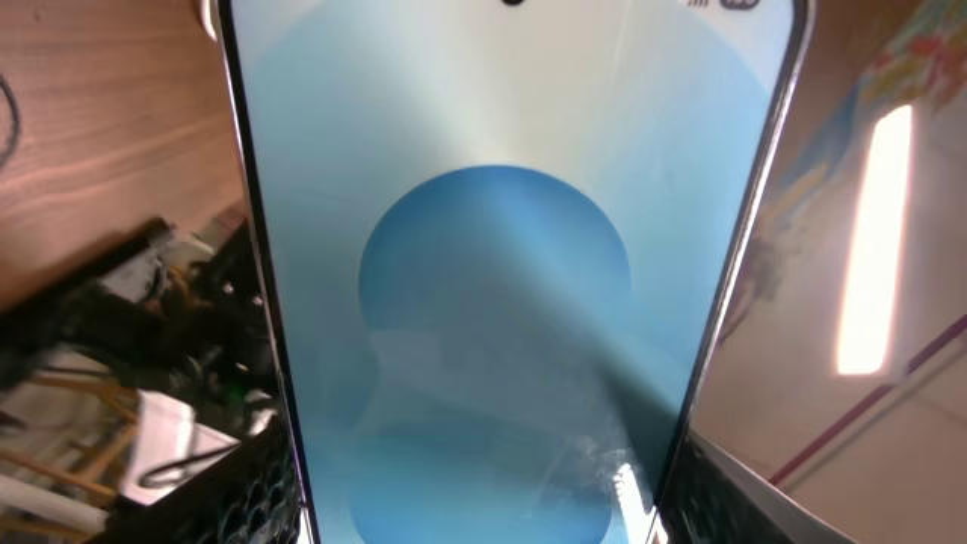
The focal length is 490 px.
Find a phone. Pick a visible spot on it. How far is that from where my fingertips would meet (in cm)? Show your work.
Where the fingertips would meet: at (479, 447), depth ≈ 9.5 cm
Phone: at (508, 148), depth ≈ 6.6 cm
Forward = object depth - fingertip depth = 6.6 - 9.5 = -2.9 cm
Right of the fingertips ≈ 0.4 cm
Down from the fingertips ≈ -5.0 cm
Straight-line distance = sqrt(forward^2 + right^2 + down^2) = sqrt((-2.9)^2 + 0.4^2 + (-5.0)^2) = 5.8 cm
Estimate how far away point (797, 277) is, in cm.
275.1
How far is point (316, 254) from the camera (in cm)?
7.3
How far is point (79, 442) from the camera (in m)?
1.667
